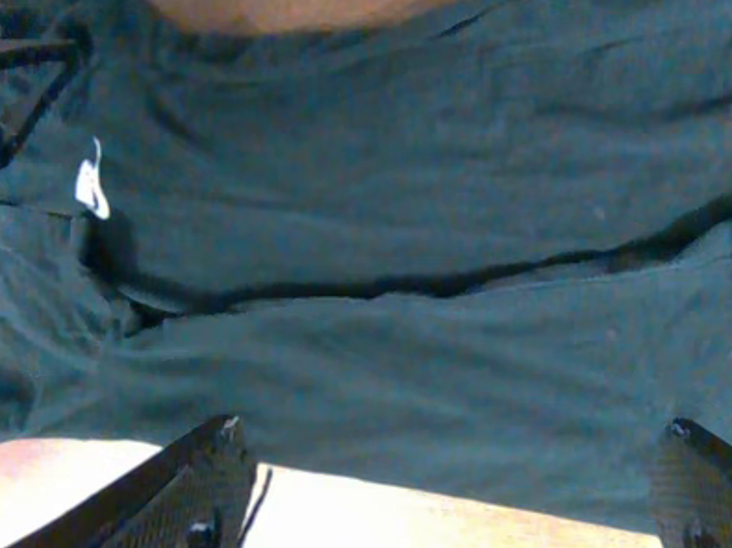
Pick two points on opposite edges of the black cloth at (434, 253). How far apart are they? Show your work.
Physical span: about 24.2 cm
Edge pixels: (432, 12), (436, 491)
Span in pixels = sqrt((436 - 432)^2 + (491 - 12)^2) = 479 px
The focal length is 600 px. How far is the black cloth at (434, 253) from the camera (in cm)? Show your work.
Depth = focal length * physical span / span in pixels = 600 * 24.2 / 479 = 30.3 cm
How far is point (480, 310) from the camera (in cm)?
29.3
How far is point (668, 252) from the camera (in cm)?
26.2
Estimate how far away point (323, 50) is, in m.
0.320
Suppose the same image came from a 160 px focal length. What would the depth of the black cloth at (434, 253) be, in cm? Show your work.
Depth = focal length * physical span / span in pixels = 160 * 24.2 / 479 = 8.1 cm
